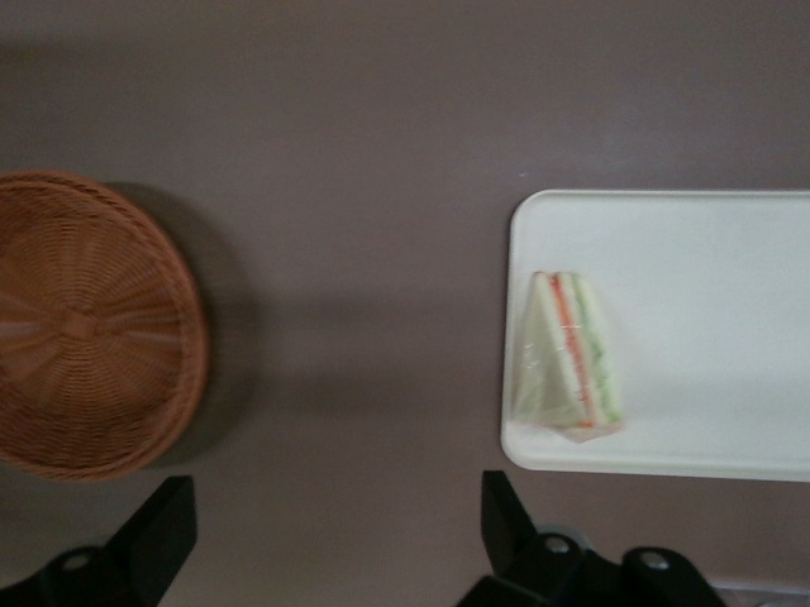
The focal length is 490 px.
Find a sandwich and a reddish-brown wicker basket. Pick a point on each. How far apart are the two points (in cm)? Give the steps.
Sandwich: at (572, 358), depth ≈ 46.2 cm
Reddish-brown wicker basket: at (89, 323), depth ≈ 49.1 cm
Offset in the image plane ≈ 47.7 cm
Depth offset = 49.1 − 46.2 = 2.9 cm
Total distance = √(offset in the image plane² + depth offset²) = √(47.7² + 2.9²) = 47.8 cm
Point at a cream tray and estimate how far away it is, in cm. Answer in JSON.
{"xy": [709, 280], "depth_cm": 44.3}
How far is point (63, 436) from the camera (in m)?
0.499
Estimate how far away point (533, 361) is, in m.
0.468
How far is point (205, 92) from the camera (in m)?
0.455
